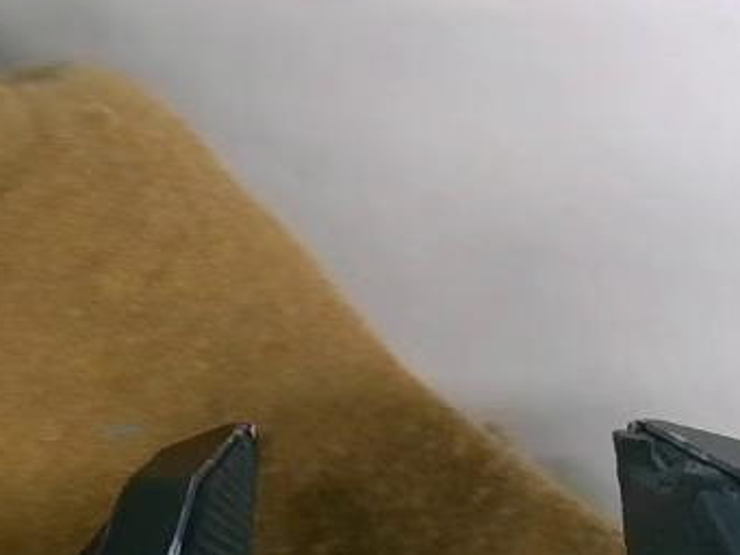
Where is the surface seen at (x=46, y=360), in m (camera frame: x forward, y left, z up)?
(0.116, 0.044, -0.012)

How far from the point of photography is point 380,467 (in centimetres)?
11.1

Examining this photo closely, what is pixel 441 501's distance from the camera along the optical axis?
0.108 meters

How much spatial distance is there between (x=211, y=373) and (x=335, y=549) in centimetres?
3.1

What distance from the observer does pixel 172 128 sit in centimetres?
14.9

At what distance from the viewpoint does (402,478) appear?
0.361ft

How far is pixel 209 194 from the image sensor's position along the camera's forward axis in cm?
13.9

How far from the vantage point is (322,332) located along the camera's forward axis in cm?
12.5

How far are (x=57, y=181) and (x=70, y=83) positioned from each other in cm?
2.7

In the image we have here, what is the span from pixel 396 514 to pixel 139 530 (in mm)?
44

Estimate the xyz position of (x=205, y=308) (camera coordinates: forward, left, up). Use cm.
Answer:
(12.4, 2.4, -0.5)

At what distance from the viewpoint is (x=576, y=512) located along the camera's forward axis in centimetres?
11.0

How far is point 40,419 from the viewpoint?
0.364 feet

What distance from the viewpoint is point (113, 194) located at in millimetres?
133

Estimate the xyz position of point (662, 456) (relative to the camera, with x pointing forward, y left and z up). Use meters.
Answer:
(0.086, -0.030, -0.018)
